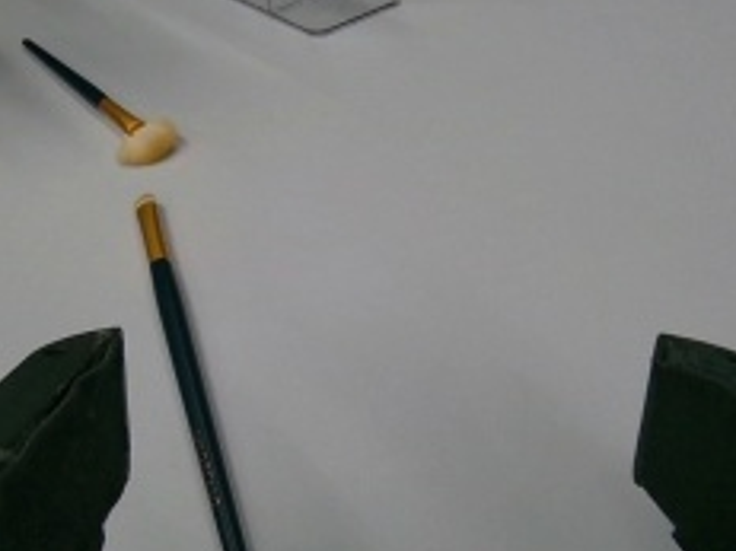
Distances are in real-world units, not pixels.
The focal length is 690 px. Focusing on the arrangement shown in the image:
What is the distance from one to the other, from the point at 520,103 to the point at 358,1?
0.123m

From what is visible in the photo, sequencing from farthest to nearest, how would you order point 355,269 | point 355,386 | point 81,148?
point 81,148 > point 355,269 > point 355,386

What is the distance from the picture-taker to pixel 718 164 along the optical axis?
0.838ft

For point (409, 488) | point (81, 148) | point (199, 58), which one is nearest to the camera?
point (409, 488)

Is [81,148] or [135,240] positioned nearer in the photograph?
[135,240]

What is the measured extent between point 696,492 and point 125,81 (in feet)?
1.045

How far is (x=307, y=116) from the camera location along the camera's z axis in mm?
299

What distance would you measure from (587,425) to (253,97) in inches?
8.26

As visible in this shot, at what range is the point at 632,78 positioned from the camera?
30.5cm

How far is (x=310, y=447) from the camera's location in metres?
0.176

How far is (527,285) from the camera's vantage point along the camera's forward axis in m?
0.216

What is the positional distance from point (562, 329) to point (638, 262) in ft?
0.126

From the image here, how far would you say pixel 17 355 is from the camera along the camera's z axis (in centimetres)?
20.5

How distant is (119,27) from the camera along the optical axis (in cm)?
38.5

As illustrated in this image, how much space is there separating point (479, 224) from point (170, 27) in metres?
0.236

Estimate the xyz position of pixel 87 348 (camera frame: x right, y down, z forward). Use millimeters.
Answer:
(-36, 9, 86)

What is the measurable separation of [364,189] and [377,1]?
0.160 metres

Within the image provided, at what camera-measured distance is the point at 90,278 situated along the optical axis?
230 millimetres

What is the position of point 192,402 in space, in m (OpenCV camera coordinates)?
(-0.048, 0.035, 0.182)

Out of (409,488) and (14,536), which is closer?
(14,536)

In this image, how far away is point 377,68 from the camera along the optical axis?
12.82 inches

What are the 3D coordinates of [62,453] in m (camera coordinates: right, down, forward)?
(-0.034, 0.020, 0.073)

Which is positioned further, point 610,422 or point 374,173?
point 374,173
